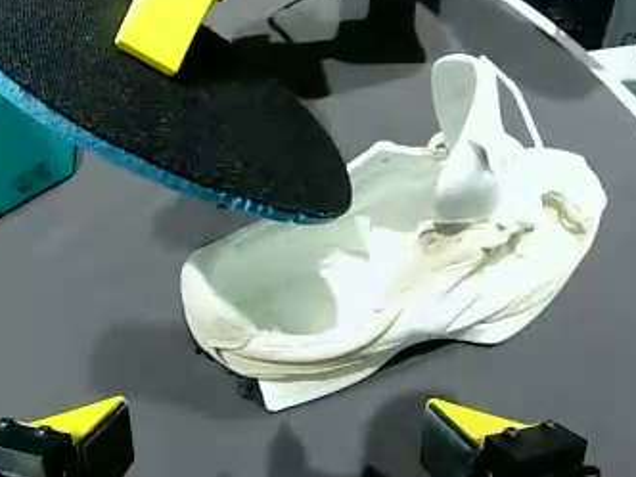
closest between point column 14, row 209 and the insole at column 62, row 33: insole at column 62, row 33
